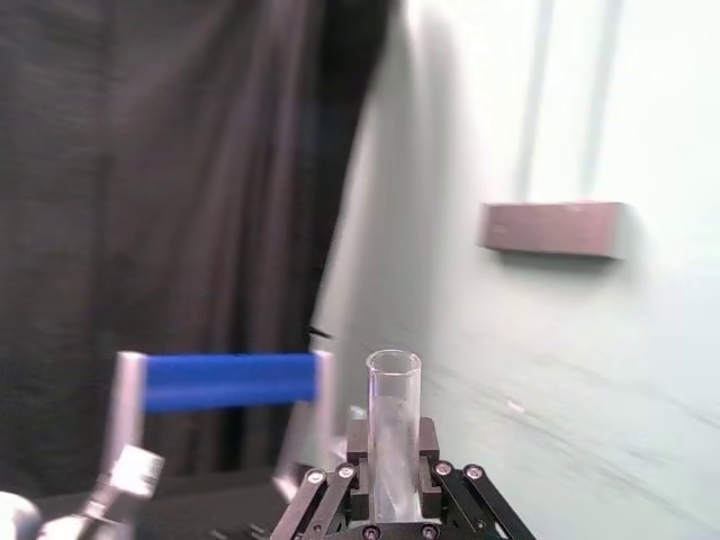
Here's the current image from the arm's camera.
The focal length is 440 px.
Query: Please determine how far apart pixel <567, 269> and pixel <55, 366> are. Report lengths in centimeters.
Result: around 114.4 cm
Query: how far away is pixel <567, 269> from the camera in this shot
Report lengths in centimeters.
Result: around 79.2 cm
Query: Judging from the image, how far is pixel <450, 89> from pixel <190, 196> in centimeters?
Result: around 73.0 cm
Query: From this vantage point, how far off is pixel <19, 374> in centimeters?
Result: around 100.9 cm
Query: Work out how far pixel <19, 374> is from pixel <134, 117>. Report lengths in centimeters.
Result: around 65.5 cm
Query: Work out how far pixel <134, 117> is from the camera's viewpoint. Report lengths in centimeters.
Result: around 106.1 cm
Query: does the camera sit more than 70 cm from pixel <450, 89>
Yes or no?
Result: yes
